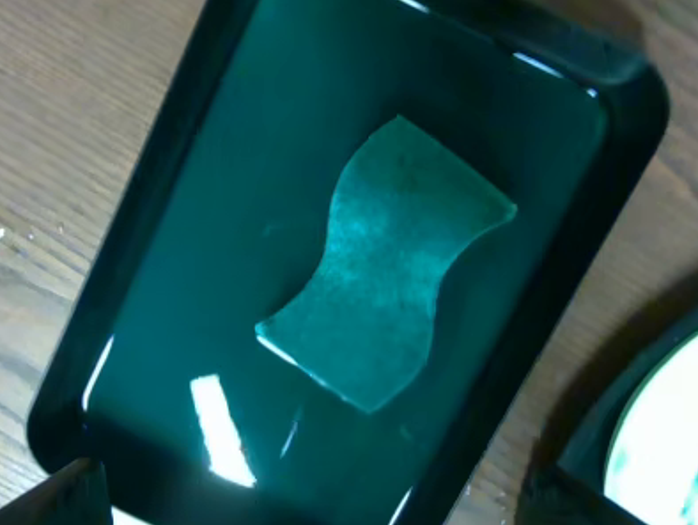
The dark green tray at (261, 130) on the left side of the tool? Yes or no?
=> Yes.
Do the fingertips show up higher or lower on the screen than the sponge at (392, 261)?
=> In the 2D image, the fingertips appear lower than the sponge at (392, 261).
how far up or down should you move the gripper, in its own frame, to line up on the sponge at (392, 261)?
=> It's 2.8 cm down in the gripper's frame.
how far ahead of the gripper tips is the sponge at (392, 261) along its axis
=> 16.0 cm or so.
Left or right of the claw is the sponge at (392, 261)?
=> The answer is right.
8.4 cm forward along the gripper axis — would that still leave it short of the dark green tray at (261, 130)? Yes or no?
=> Yes.
